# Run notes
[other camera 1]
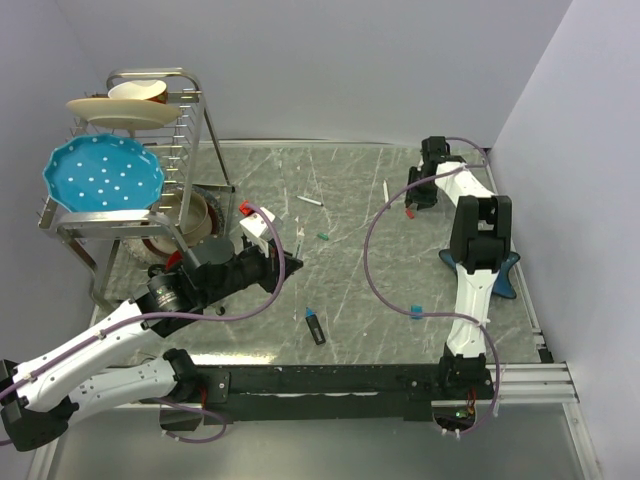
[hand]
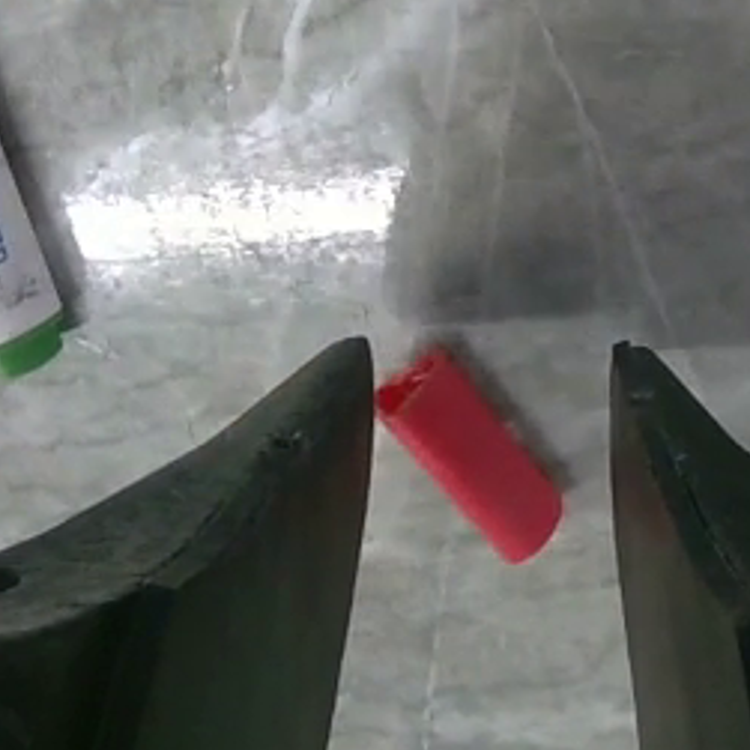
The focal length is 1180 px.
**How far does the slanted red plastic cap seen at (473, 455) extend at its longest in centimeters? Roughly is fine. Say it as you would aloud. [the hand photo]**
Three centimetres

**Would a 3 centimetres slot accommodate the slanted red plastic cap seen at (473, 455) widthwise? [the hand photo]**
Yes

